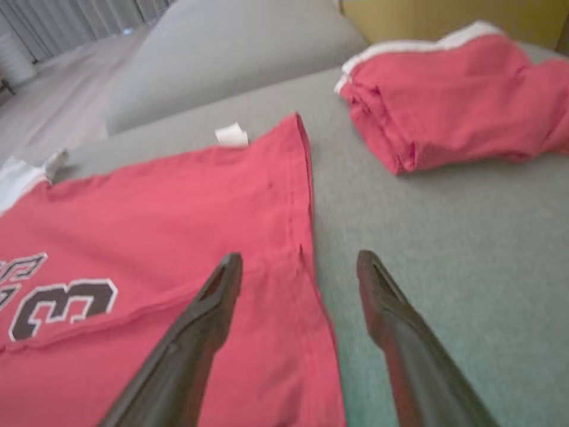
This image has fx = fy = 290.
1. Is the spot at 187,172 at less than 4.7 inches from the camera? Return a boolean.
False
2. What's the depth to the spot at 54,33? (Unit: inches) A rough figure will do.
124 inches
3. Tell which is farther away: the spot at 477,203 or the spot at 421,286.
The spot at 477,203
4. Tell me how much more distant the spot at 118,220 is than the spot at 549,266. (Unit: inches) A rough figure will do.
4 inches
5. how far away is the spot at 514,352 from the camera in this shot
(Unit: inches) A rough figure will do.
5 inches
